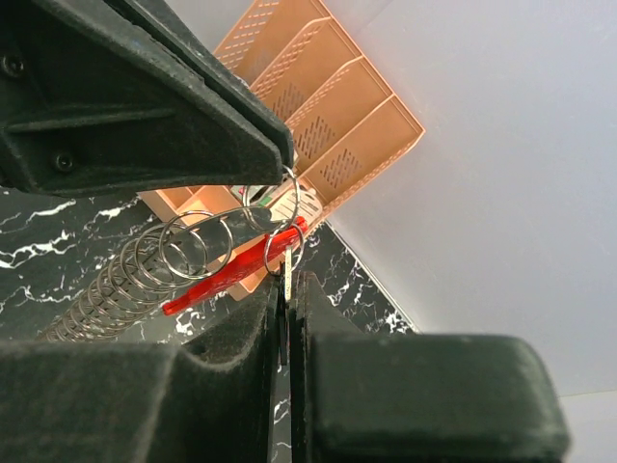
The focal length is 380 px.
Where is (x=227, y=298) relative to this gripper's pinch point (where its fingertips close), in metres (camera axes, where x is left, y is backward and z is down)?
(0.119, -0.435, 0.081)

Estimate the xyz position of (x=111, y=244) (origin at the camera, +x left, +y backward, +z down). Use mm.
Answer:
(269, -513, 13)

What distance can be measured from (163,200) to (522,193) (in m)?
0.569

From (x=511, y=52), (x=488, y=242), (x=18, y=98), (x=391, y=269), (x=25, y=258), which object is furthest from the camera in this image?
(x=391, y=269)

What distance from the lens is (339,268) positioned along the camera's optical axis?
76.8 cm

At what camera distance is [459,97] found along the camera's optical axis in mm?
610

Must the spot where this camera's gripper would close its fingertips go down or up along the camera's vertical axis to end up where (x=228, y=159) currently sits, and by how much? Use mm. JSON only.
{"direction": "up", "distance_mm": 40}

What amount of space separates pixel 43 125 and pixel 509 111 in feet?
2.074

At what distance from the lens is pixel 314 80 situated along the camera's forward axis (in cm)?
67.7

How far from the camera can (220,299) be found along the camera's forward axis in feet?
1.893

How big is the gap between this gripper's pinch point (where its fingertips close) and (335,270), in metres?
0.614

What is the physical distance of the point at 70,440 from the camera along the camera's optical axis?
0.029 m

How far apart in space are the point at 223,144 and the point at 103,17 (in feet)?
0.141

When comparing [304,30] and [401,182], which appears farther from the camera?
[401,182]

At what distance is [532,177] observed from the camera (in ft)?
1.990

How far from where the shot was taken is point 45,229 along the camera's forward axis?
47.1cm

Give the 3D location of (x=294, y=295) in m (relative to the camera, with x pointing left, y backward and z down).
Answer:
(0.005, -0.120, 0.019)

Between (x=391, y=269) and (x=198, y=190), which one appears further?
(x=391, y=269)

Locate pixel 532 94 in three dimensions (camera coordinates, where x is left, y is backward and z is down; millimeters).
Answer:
(-333, -559, -210)

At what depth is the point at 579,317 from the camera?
0.659 m

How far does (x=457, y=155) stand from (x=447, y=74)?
133 millimetres

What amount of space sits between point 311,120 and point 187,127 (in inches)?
24.96

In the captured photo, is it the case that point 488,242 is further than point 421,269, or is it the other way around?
point 421,269

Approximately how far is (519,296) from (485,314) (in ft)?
0.258

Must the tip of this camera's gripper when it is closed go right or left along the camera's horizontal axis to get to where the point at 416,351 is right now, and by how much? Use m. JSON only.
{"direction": "right", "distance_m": 0.018}

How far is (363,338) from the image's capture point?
0.036 m

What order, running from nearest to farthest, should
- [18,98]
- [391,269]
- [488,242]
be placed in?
[18,98], [488,242], [391,269]
